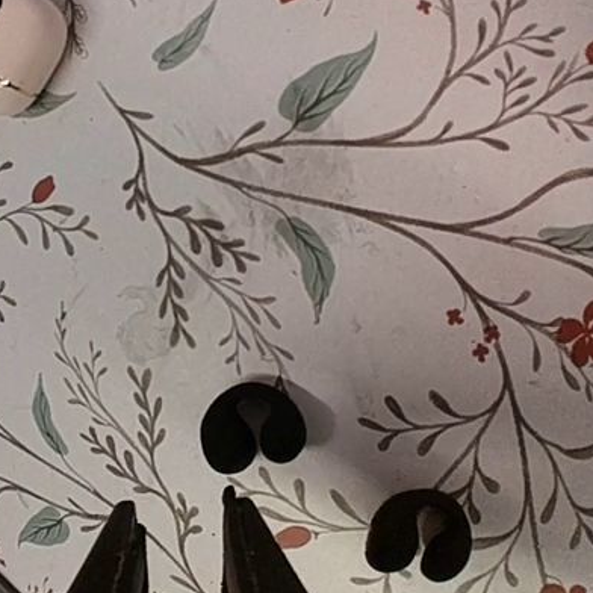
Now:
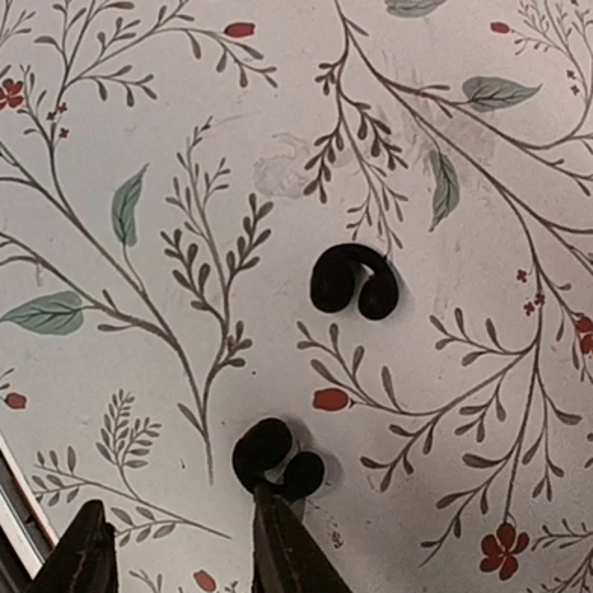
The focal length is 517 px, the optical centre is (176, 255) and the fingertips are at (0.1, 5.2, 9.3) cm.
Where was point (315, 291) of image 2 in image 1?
[212, 459]
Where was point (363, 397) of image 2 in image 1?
[324, 525]
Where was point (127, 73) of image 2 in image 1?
out of view
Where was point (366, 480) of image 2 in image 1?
out of view
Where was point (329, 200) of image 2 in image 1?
[197, 341]
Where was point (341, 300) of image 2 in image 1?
[243, 457]
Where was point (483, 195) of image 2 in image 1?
[362, 241]
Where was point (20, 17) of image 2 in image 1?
out of view
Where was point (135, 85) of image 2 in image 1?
out of view
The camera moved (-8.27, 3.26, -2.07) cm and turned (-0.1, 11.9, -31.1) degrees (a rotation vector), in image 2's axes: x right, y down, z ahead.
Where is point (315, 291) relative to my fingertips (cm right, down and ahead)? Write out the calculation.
Match in image 1: (212, 459)
Lens distortion: small
With the camera's turn undone = (212, 459) rotated by (0.1, -11.9, 31.1) degrees = (-5, 424)
Shift in x = -5 − 315 = -320 px
Pixels from centre = -5 − 176 = -181 px
Depth = (focal length × move right − pixels from centre × move ahead) ÷ shift = (517 × (-8.27) − (-181) × (-2.07)) ÷ (-320) = (-4275.59 − 374.67) ÷ (-320) = -4650.26 ÷ (-320) = 14.5 cm
Right of the camera = (x − centre x) × depth ÷ focal length = (315 − 176) × 14.5 ÷ 517 = 3.9 cm
Down from the camera = (y − centre y) × depth ÷ focal length = (291 − 255) × 14.5 ÷ 517 = 1.0 cm
Offset = (right, down, depth) − fingertips = (3.9, 1.0, 14.5) − (0.1, 5.2, 9.3) = (3.8, -4.2, 5.2) cm
Between the fingers? no
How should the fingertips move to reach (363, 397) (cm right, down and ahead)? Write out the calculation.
Match in image 1: (324, 525)
Lens distortion: significant, but it mostly cancels in the depth
With the camera's turn undone = (324, 525) rotated by (0.1, -11.9, 31.1) degrees = (61, 531)
Shift in x = 61 − 363 = -302 px
Pixels from centre = 61 − 176 = -115 px
Depth = (focal length × move right − pixels from centre × move ahead) ÷ shift = (517 × (-8.27) − (-115) × (-2.07)) ÷ (-302) = (-4275.59 − 238.05) ÷ (-302) = -4513.64 ÷ (-302) = 14.9 cm
Right of the camera ≈ 5.8 cm
Down from the camera ≈ 4.4 cm
Offset = (right, down, depth) − fingertips = (5.8, 4.4, 14.9) − (0.1, 5.2, 9.3) = (5.7, -0.8, 5.6) cm
Between the fingers? no
